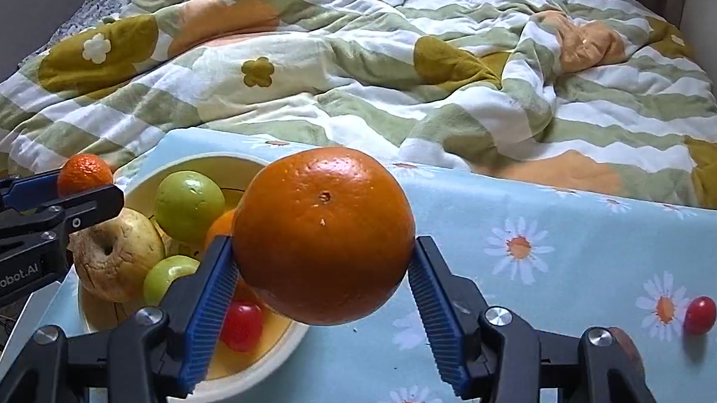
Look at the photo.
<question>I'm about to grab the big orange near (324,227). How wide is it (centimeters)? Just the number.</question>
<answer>5.3</answer>
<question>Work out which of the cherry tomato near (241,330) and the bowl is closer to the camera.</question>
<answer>cherry tomato</answer>
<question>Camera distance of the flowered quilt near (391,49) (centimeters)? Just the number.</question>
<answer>65.4</answer>
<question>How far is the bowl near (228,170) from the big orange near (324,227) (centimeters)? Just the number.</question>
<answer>21.7</answer>
